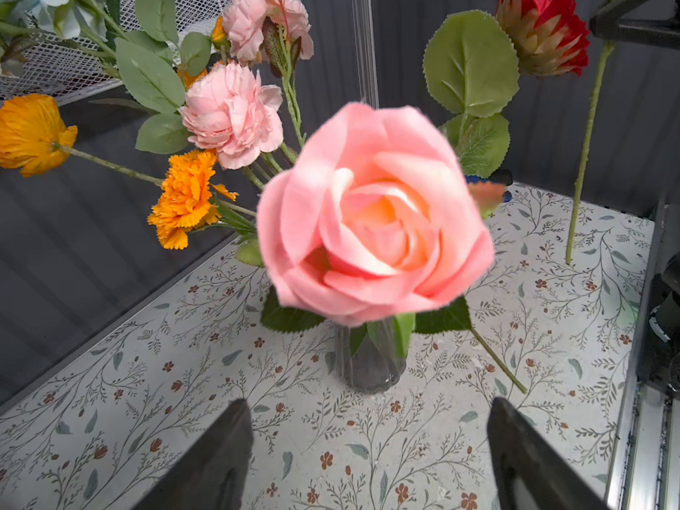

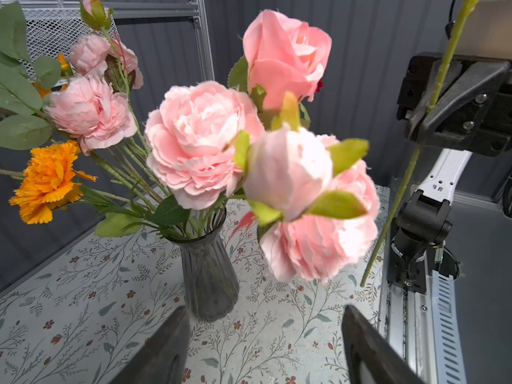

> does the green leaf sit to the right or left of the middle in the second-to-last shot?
right
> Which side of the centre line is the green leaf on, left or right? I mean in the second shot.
left
